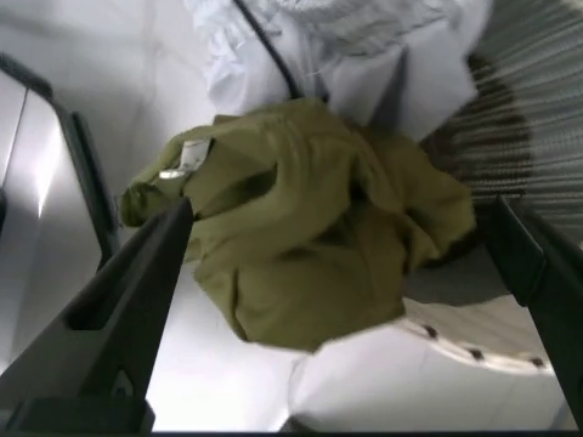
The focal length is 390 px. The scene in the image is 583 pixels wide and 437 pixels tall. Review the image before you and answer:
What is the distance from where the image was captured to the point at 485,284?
1.475 feet

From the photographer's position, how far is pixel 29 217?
0.610 metres

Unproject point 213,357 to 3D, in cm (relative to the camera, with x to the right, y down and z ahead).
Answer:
(-13.8, 24.7, 70.0)

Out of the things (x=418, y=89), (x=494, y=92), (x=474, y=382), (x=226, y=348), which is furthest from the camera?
(x=474, y=382)

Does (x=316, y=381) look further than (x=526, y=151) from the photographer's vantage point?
Yes

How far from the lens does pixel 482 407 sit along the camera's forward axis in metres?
0.843

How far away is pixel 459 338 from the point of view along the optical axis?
28.0cm

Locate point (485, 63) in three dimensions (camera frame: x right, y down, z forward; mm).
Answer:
(281, -225, 551)

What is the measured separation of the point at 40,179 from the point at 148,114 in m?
0.188

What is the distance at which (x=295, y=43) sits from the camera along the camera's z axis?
0.201 m

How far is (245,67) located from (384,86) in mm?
84

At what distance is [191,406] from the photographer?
0.702 m

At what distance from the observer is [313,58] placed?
0.638ft

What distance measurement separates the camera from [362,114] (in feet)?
0.656

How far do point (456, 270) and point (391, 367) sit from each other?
1.114 ft

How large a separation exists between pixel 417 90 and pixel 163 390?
2.243 feet

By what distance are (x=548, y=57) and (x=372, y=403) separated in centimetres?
67.3

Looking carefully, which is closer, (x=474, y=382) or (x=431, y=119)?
(x=431, y=119)

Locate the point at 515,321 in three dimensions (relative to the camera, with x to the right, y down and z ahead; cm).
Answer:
(20.4, 9.4, 34.4)

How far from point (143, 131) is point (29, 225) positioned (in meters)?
0.223

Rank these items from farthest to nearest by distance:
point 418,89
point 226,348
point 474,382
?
point 474,382 → point 226,348 → point 418,89

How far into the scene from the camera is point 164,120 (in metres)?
0.638

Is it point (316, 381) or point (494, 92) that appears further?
point (316, 381)
